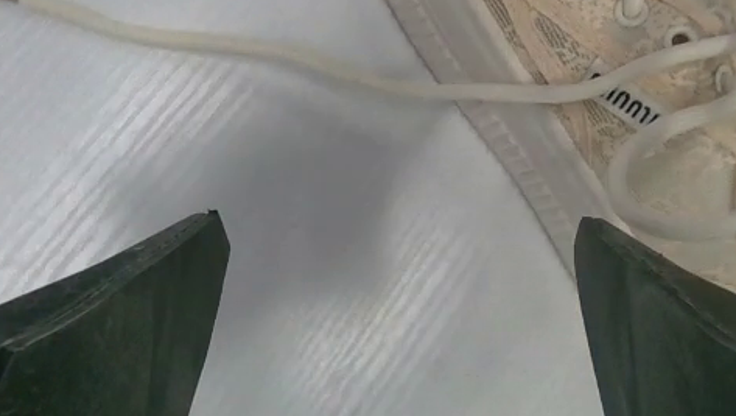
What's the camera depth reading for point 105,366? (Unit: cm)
Around 10.1 cm.
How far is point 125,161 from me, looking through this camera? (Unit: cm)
Around 21.1 cm.
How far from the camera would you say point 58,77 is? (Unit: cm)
Around 20.5 cm.
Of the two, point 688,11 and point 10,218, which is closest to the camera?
Point 688,11.
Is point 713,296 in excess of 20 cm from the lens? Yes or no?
No.
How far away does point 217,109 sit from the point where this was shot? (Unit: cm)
Around 21.4 cm.
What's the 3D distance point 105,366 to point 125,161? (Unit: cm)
Around 12.1 cm.
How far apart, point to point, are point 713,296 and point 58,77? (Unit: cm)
Around 18.7 cm.
